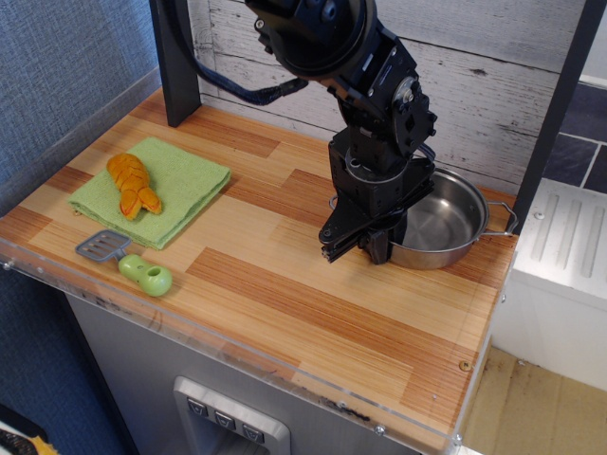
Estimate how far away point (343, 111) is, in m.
0.35
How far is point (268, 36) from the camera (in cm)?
27.0
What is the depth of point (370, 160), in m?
0.36
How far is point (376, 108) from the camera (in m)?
0.30
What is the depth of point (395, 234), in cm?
43.5
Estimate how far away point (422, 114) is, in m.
0.34
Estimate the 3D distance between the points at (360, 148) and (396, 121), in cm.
4.5
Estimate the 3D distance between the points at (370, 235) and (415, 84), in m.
0.13
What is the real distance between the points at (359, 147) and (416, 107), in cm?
4.6
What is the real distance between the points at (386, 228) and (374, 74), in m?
0.18
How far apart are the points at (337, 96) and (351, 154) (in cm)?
4.8
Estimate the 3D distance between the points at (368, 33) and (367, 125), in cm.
10.4
